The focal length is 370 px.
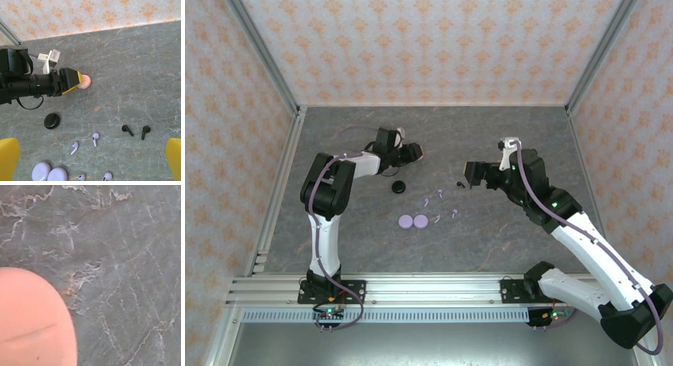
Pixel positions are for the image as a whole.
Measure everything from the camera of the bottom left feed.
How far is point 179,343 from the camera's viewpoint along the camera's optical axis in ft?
0.651

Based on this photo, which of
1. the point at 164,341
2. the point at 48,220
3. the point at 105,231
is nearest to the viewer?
the point at 48,220

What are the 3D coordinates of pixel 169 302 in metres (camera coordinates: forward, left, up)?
(0.194, -0.038, -0.013)

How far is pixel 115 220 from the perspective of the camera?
16.5cm

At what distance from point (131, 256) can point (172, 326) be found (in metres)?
0.046

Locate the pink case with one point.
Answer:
(1, 356)

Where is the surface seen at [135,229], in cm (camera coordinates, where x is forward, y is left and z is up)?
(17.7, -2.0, 2.2)

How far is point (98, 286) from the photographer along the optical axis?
15.4 centimetres

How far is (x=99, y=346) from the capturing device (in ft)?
0.497

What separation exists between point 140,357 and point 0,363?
0.319 feet

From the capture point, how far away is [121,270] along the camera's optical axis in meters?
0.166

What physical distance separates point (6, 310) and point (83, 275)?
0.060m

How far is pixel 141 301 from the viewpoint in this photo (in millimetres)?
176

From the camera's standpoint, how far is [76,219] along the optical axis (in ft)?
0.481

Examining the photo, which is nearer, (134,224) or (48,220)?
(48,220)

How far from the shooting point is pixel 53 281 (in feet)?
0.442

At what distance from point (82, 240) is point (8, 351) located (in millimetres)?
71

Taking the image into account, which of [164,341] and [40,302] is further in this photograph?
[164,341]
